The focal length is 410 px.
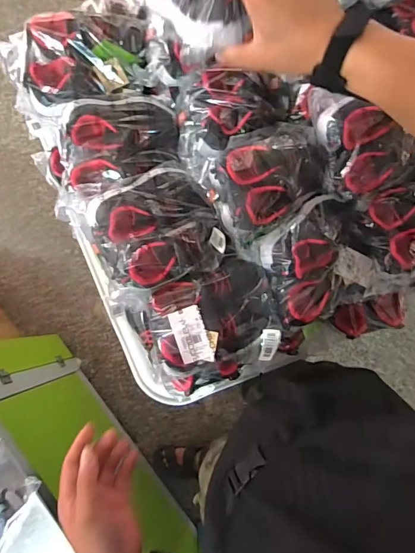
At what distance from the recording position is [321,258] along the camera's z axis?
63.2 centimetres

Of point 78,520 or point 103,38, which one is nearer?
point 78,520

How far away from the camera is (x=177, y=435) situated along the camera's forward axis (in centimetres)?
145.8

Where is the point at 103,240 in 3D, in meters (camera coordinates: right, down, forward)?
(-0.157, -0.054, 0.617)

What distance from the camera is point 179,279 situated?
0.632 metres

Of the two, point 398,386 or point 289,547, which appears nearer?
point 289,547

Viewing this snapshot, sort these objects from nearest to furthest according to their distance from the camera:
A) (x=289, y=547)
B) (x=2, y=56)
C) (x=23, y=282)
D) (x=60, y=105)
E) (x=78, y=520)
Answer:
(x=289, y=547), (x=78, y=520), (x=60, y=105), (x=2, y=56), (x=23, y=282)

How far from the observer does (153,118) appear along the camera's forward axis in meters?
0.682

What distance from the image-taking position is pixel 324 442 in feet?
1.316

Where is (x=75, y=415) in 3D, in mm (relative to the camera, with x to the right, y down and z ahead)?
(-419, 442, 1299)

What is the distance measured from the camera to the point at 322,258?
63.2 cm

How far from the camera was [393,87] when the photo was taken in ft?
1.171

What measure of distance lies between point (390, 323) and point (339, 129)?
1.183ft

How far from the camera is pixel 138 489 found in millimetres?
1392

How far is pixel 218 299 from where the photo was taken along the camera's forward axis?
0.614 meters

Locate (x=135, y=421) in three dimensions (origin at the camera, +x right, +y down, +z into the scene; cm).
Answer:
(-25.5, 51.7, 145.2)

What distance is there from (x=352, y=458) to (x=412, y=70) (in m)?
0.328

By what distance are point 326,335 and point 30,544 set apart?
643 mm

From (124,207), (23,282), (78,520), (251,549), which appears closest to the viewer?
(251,549)

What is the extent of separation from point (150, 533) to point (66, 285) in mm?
901

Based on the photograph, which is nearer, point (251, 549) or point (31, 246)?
point (251, 549)

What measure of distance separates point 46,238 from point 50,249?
44mm

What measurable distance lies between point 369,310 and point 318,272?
178mm
